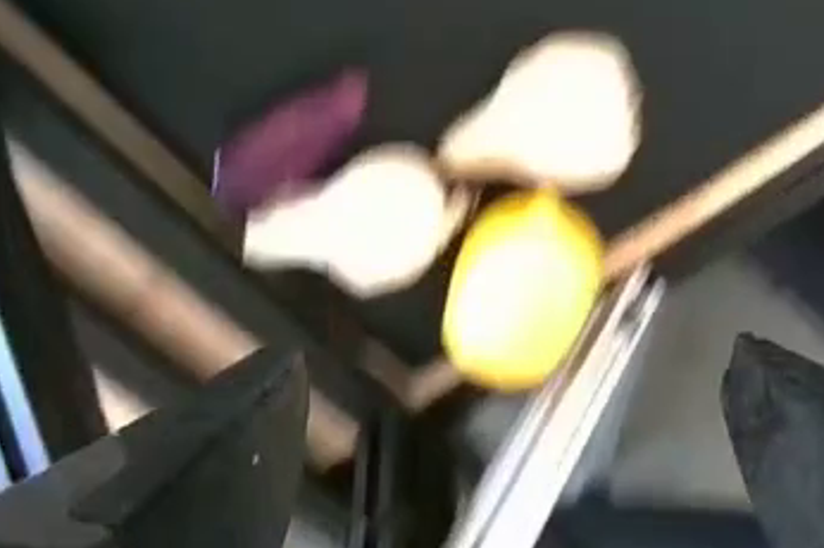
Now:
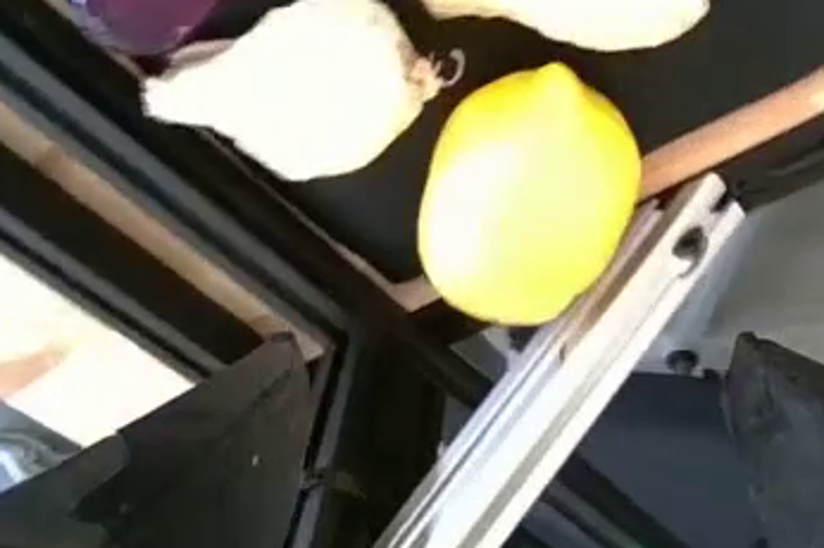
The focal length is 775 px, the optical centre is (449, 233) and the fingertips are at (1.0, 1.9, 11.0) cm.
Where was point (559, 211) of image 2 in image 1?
[553, 286]
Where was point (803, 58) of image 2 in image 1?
[691, 176]
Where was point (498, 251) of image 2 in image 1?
[508, 322]
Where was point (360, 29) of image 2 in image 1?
[412, 171]
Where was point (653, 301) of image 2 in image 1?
[607, 367]
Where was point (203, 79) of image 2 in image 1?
[297, 219]
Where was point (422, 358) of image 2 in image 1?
[437, 437]
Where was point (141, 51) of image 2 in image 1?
[253, 202]
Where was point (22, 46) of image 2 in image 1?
[149, 198]
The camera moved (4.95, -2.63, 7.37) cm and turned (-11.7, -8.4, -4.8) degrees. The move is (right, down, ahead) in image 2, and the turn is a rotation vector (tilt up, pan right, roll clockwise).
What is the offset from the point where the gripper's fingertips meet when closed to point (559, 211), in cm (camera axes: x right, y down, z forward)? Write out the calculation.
Same point in image 1: (553, 286)
Lens distortion: small
With the camera's turn undone = (553, 286) rotated by (11.7, 8.4, 4.8) degrees = (675, 140)
Parallax in x = 675 - 559 = 116 px
Pixels from centre = 675 - 449 = 226 px
Depth = (focal length * move right - pixels from centre * move ahead) / parallax = (775 * 4.95 - 226 * 7.37) / 116 = (3836.25 - 1665.62) / 116 = 2170.63 / 116 = 18.7 cm
Right of the camera = (x - centre x) * depth / focal length = (559 - 449) * 18.7 / 775 = 2.7 cm
Down from the camera = (y - centre y) * depth / focal length = (211 - 233) * 18.7 / 775 = -0.5 cm
From the fingertips = (right, down, depth) - fingertips = (2.7, -0.5, 18.7) - (1.0, 1.9, 11.0) = (1.7, -2.4, 7.7) cm
Between the fingers? no
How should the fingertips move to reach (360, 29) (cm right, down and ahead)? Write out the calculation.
Same point in image 1: (412, 171)
Lens distortion: small
With the camera's turn undone = (412, 171) rotated by (11.7, 8.4, 4.8) degrees = (539, 8)
Parallax in x = 539 - 360 = 179 px
Pixels from centre = 539 - 449 = 90 px
Depth = (focal length * move right - pixels from centre * move ahead) / parallax = (775 * 4.95 - 90 * 7.37) / 179 = (3836.25 - 663.3) / 179 = 3172.95 / 179 = 17.7 cm
Right of the camera = (x - centre x) * depth / focal length = (360 - 449) * 17.7 / 775 = -2.0 cm
Down from the camera = (y - centre y) * depth / focal length = (29 - 233) * 17.7 / 775 = -4.7 cm
From the fingertips = (right, down, depth) - fingertips = (-2.0, -4.7, 17.7) - (1.0, 1.9, 11.0) = (-3.0, -6.6, 6.7) cm
Between the fingers? no
